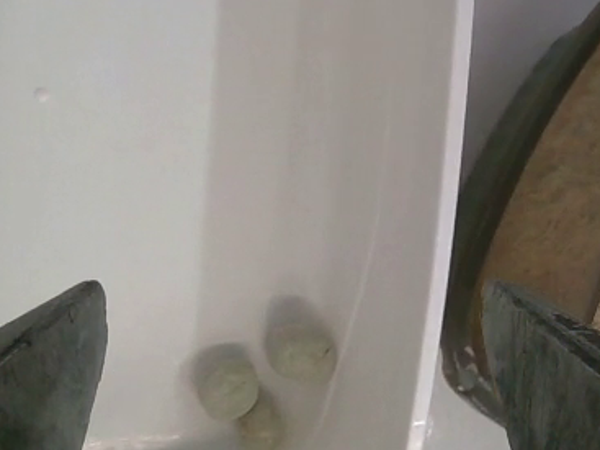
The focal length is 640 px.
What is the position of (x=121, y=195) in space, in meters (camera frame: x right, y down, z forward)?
(-0.087, -0.014, 0.310)

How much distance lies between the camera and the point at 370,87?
1.030 ft

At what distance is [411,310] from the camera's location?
0.283 meters

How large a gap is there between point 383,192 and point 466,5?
0.091 metres

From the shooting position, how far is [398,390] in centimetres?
28.8

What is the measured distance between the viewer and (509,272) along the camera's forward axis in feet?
0.997

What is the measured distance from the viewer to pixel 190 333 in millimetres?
331

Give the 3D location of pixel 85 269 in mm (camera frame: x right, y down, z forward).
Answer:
(-104, 21, 309)

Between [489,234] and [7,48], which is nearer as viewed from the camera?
[7,48]

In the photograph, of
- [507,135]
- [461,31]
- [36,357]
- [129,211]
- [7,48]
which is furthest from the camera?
[507,135]

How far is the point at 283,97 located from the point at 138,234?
0.334 feet

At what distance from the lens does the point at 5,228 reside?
0.965 ft

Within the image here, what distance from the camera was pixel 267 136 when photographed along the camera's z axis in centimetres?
33.0

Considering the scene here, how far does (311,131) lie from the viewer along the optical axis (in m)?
0.335

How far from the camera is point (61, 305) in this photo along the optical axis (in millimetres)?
127

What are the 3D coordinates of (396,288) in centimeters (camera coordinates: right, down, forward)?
(4.4, 2.9, 29.3)

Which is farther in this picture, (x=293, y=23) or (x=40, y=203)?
(x=293, y=23)

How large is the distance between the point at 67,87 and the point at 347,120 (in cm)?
13.7

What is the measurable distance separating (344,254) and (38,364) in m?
0.233

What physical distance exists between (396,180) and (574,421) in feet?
0.655

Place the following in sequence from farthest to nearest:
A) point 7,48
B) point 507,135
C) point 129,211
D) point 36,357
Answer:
point 507,135, point 129,211, point 7,48, point 36,357

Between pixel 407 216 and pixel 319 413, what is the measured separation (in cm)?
12.5

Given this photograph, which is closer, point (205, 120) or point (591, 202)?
point (591, 202)
